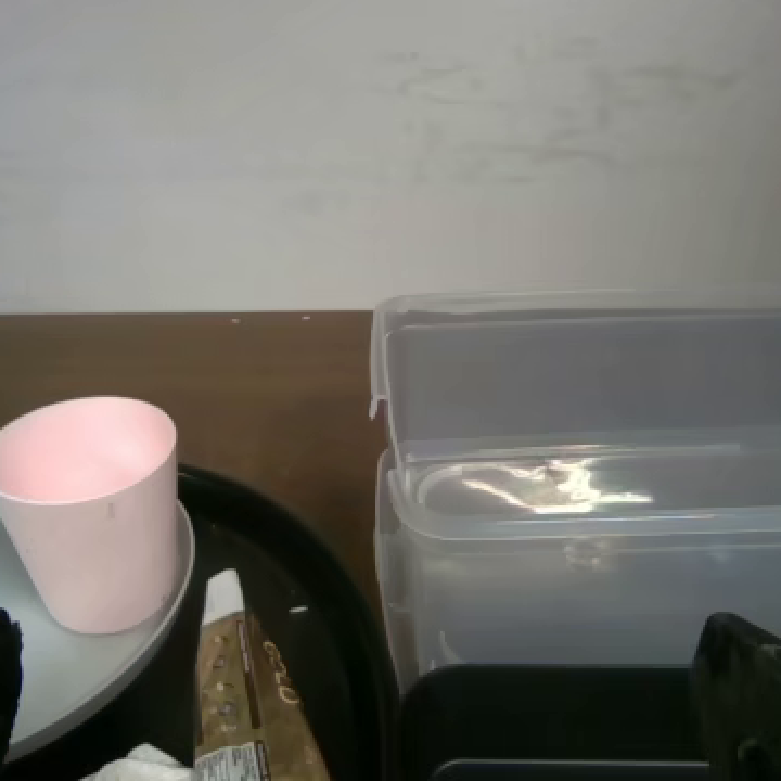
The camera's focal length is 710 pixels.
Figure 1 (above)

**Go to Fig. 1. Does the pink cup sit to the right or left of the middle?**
Left.

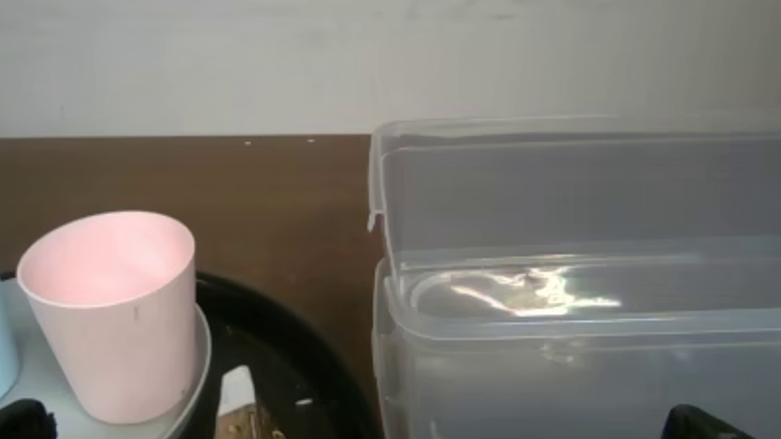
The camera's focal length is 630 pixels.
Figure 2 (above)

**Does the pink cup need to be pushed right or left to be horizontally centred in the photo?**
Right.

